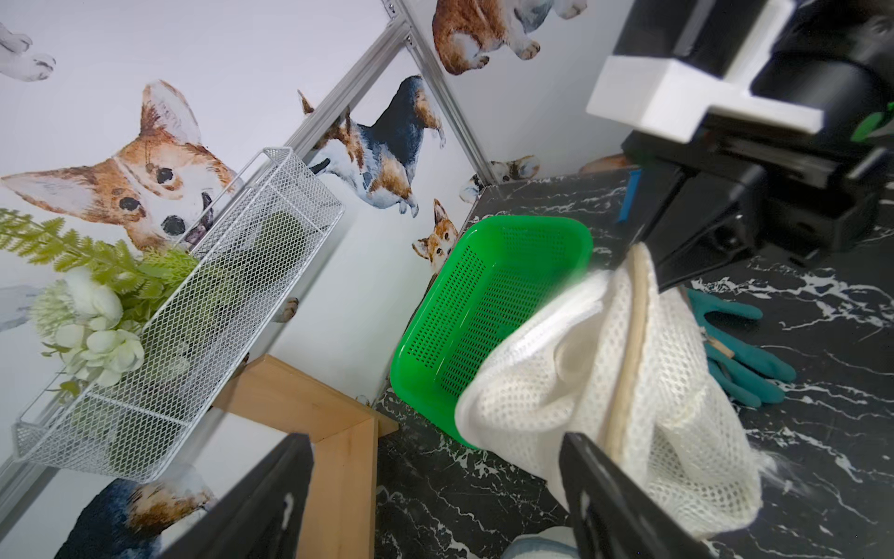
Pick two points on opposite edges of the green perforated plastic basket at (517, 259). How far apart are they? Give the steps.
Real size ≈ 38.5 cm
Edges: (419, 412), (547, 217)
Size in the image = sqrt((547 - 419)^2 + (412 - 217)^2) = 233 px
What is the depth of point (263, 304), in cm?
40.3
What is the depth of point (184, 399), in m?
0.343
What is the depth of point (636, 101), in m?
0.132
